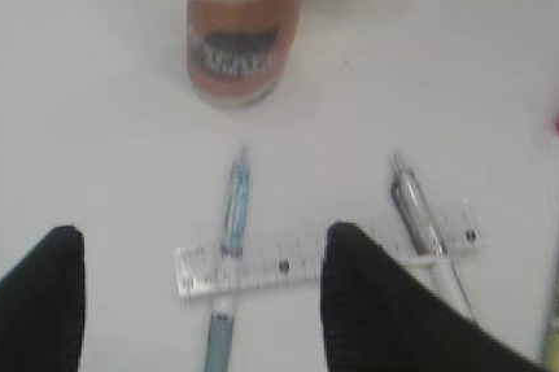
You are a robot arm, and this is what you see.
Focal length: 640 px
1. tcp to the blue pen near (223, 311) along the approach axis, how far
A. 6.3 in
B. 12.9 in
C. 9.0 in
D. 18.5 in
A
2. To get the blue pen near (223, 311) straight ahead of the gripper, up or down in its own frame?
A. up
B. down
B
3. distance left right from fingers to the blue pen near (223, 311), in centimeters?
1.2 cm right.
